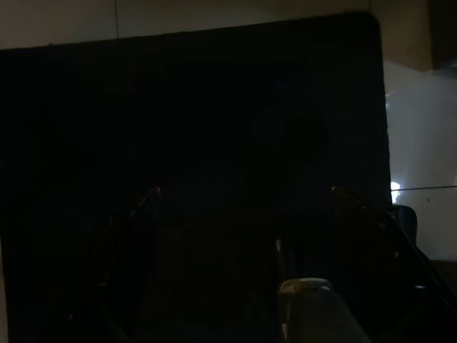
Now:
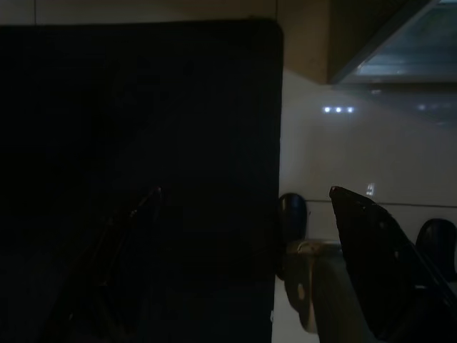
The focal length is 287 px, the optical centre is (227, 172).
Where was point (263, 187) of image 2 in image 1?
[376, 183]
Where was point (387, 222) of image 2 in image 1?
on the gripper
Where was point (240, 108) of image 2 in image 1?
[342, 104]
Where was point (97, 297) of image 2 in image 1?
on the gripper
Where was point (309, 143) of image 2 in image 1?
[418, 132]
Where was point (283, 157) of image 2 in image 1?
[392, 150]
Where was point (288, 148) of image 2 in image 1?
[397, 140]
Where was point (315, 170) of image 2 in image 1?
[427, 160]
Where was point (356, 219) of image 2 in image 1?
on the gripper
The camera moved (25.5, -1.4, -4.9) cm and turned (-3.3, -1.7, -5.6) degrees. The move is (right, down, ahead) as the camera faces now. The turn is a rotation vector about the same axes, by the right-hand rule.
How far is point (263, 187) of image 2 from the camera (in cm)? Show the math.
Match in image 1: (376, 183)
Lens distortion: small
Without the rotation = (376, 183) rotated by (3.3, 1.7, 5.6) degrees = (386, 182)
Parallax in x = 386 − 263 = 123 px
Pixels from centre = 386 − 227 = 159 px
Depth = (focal length × move right − pixels from centre × move ahead) / parallax = (287 × 25.5 − 159 × (-4.9)) / 123 = (7318.5 − (-779.1)) / 123 = 8097.6 / 123 = 65.8 cm
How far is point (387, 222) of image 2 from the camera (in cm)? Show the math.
Match in image 1: it moves with the camera, so can't triangulate
Depth by eye ≈ 8.1 cm
